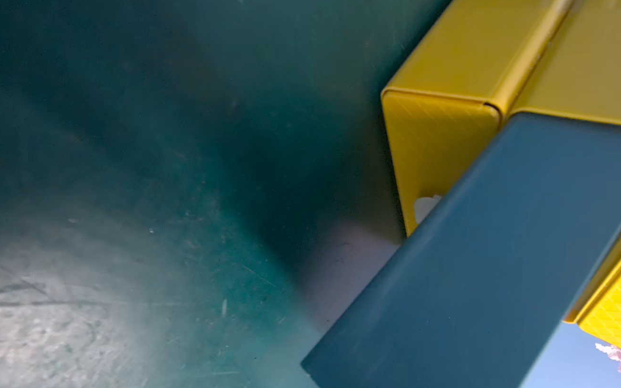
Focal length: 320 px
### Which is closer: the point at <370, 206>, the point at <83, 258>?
the point at <83, 258>

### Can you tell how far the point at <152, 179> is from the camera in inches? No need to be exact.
5 inches

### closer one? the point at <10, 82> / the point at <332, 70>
the point at <10, 82>

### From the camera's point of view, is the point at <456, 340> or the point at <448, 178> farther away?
the point at <448, 178>

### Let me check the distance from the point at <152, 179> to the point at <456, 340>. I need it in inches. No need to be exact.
5 inches

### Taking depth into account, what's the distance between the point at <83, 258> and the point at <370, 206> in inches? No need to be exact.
7 inches

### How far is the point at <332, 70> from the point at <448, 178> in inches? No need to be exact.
4 inches

